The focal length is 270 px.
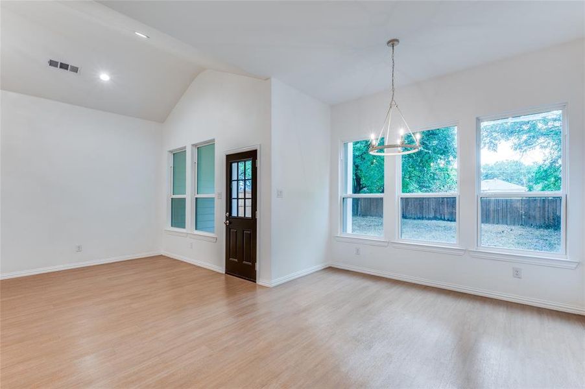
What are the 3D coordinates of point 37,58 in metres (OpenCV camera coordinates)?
(-4.01, -2.15, 4.20)

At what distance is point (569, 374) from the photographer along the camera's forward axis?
6.60ft

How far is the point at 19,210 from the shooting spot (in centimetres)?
461

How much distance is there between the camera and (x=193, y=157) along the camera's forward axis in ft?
18.5

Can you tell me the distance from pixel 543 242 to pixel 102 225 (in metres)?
7.34

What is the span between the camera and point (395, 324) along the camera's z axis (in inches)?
110

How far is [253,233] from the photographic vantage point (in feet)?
13.9

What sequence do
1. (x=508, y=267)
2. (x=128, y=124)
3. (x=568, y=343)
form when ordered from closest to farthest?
(x=568, y=343)
(x=508, y=267)
(x=128, y=124)

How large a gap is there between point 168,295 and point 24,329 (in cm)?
139

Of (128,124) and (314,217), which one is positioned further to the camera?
(128,124)

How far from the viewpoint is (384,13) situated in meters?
2.62

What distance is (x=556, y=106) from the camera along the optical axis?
3.24 meters

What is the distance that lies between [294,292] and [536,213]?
3.25m

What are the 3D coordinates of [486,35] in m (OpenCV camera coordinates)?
(2.18, -1.78, 2.99)

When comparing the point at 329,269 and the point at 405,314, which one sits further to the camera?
the point at 329,269

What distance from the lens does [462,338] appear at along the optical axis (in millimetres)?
2518

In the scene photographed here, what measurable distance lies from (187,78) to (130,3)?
3083 mm

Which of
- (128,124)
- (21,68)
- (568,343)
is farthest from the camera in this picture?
(128,124)

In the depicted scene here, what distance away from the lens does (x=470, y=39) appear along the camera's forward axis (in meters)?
3.07

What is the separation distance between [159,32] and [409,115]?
3.64 m

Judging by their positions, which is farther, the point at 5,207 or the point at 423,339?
the point at 5,207

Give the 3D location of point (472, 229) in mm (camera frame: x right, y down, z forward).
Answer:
(2496, 481, 3709)

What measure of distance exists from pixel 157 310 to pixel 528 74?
5.41m
